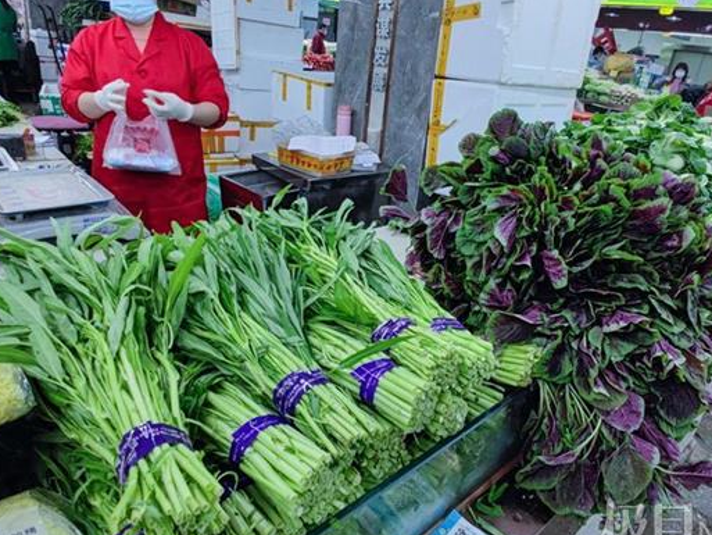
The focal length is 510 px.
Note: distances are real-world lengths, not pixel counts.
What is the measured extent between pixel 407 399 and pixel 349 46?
4376 mm

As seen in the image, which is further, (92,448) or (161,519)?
(92,448)

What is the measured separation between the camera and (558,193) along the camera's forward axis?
1.22 m

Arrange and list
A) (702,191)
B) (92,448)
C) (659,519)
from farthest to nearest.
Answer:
(659,519) → (702,191) → (92,448)

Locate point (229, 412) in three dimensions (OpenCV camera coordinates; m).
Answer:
(-0.19, 0.22, 0.79)

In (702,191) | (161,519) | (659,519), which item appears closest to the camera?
(161,519)

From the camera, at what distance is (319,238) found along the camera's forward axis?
1221mm

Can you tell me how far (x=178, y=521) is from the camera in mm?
603

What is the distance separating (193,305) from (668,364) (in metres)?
0.99

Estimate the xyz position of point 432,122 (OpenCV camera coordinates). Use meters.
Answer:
(0.62, -1.16, 4.06)

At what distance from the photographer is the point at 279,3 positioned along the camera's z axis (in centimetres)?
572

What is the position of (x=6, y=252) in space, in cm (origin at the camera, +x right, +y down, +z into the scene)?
(-62, -3, 94)

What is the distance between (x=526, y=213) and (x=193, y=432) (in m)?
0.84

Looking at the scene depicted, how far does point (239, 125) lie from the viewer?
544 centimetres

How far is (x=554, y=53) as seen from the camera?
12.3 ft

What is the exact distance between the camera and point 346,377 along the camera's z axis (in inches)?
34.3

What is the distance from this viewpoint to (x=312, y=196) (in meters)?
3.53

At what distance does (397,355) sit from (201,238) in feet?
1.33

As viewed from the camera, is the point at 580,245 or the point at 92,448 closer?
the point at 92,448

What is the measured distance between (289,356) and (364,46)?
13.6ft

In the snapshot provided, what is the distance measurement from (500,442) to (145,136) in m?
1.94

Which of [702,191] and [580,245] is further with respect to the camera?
[702,191]

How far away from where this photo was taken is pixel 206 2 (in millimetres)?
8322
